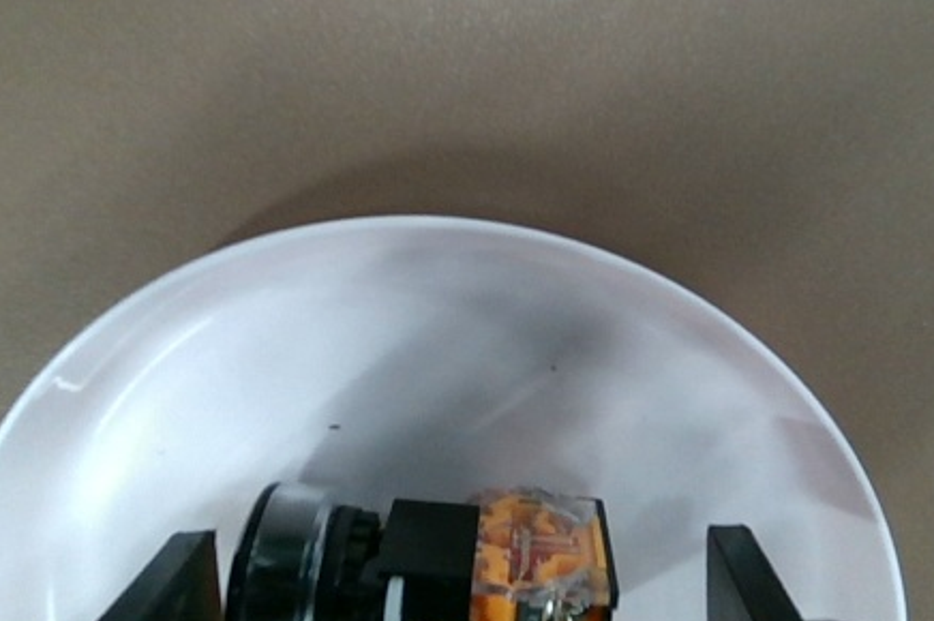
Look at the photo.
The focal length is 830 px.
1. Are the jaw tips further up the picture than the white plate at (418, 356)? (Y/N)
N
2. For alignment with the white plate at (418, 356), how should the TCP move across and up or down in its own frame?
left 0.9 cm, up 3.6 cm
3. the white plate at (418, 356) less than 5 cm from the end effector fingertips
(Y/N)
Y
